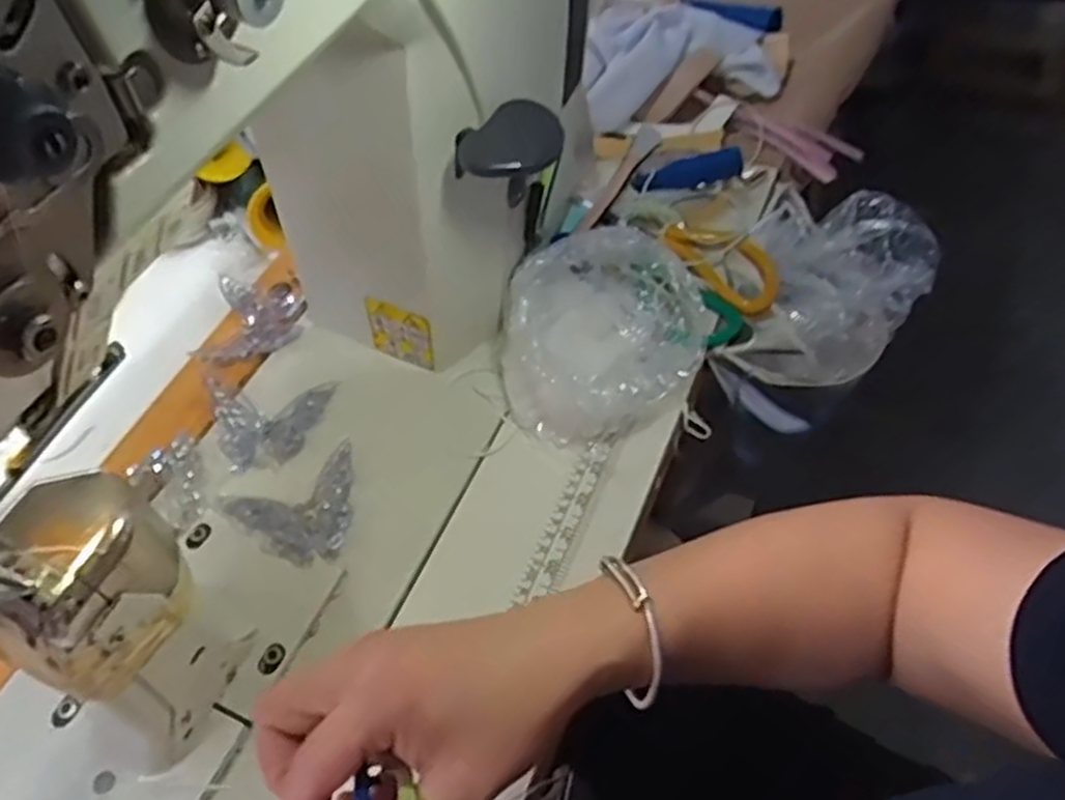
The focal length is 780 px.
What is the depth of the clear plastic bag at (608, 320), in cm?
53.2
